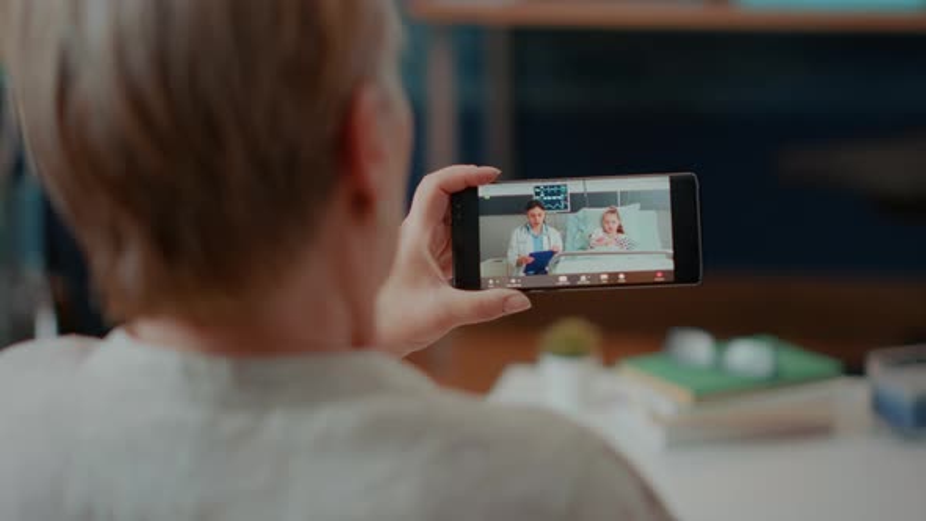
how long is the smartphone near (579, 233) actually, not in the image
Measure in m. 0.161m
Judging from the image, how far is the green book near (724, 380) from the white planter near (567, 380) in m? 0.165m
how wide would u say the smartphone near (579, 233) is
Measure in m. 0.070m
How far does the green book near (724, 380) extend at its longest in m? 0.200m
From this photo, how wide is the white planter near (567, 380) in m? 0.054m
